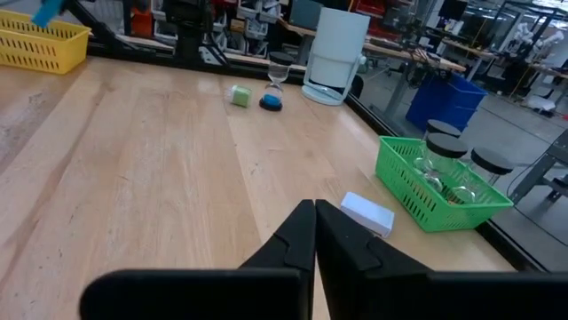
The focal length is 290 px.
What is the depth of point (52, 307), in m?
0.192
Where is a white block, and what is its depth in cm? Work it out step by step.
Pixel: (367, 213)
Edges: (341, 201), (392, 226)
Span in the image = √((392 − 341)² + (226 − 201)²) = 57 px
True span ≈ 6.3 cm
Depth = focal length × true span ÷ span in the image = 290 × 6.3 ÷ 57 = 32.1 cm
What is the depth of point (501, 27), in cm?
430.6
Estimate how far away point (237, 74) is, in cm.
65.8
